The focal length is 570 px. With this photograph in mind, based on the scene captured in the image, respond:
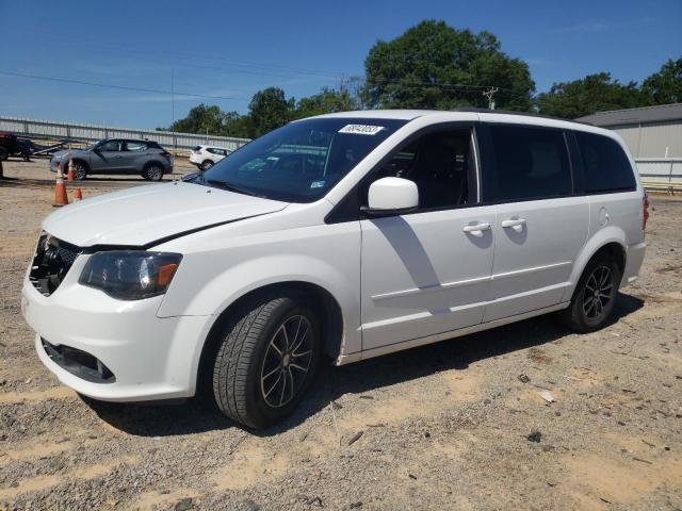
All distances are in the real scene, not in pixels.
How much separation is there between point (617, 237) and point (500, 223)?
170 cm

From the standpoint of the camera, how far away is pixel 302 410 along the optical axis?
3469 mm

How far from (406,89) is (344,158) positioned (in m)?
76.0

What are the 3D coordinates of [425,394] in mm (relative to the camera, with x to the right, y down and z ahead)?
(562, 923, 3787)

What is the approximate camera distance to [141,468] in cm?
278

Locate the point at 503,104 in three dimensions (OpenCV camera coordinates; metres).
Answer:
(22.56, -20.93, 79.25)

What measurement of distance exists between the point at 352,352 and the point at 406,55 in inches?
3144

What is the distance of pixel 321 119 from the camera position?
432 centimetres

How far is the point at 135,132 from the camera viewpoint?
45031mm

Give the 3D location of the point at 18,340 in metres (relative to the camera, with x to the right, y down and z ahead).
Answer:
(-2.37, 0.62, 4.20)

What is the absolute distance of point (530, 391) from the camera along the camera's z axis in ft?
12.9

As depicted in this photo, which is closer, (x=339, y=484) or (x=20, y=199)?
(x=339, y=484)

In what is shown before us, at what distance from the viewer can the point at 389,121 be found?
381 centimetres

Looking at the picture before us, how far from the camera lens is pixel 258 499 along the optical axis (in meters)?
2.61

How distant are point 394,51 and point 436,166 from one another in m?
79.9

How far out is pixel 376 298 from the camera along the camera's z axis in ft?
11.3

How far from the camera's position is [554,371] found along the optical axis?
433cm

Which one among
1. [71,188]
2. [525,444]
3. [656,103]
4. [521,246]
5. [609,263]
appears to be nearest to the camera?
[525,444]

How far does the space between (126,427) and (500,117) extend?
131 inches

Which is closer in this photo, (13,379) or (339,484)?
(339,484)

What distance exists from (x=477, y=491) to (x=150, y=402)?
168cm

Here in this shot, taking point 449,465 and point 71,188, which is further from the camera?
point 71,188

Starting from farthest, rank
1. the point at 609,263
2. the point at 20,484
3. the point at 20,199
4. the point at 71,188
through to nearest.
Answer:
the point at 71,188 > the point at 20,199 > the point at 609,263 > the point at 20,484
